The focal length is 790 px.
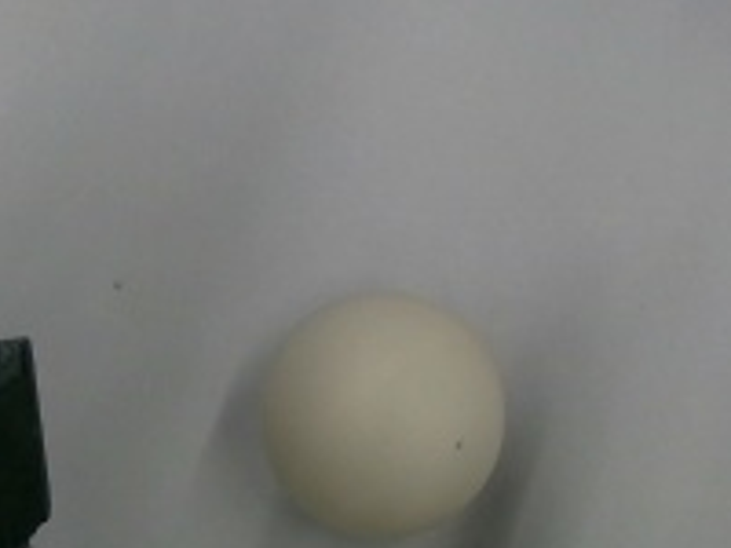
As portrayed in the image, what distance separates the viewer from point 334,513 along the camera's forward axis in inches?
4.64

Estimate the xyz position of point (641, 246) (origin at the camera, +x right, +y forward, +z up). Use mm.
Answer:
(54, 155, 5)

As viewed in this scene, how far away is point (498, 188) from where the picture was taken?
159 mm

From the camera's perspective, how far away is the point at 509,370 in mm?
151

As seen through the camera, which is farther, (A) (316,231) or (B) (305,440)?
(A) (316,231)

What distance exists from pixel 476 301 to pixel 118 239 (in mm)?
73

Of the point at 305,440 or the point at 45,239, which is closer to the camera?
the point at 305,440

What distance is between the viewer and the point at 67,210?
16.2 centimetres

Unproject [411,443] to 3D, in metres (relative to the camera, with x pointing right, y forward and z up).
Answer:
(0.006, 0.111, -0.024)

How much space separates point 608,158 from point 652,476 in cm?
6.2

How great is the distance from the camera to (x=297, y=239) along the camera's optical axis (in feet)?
0.520

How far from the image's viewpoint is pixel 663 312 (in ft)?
0.499

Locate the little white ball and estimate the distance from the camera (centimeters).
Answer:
[381,414], 11.1 centimeters

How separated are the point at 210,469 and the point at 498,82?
3.81 inches

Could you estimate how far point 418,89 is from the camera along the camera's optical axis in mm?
165

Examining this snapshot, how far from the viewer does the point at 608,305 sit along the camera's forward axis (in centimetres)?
15.3

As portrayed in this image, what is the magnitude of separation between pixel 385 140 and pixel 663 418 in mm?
76

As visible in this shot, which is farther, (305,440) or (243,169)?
(243,169)
